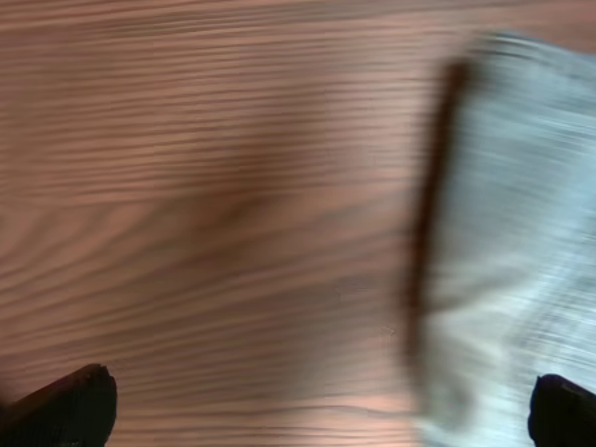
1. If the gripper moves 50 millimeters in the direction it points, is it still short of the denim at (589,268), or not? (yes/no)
yes
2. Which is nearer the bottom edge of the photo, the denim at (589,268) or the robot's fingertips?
the robot's fingertips
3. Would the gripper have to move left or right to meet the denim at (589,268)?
right
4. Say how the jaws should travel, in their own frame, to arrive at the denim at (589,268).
144 millimeters right, 47 millimeters down, 133 millimeters forward
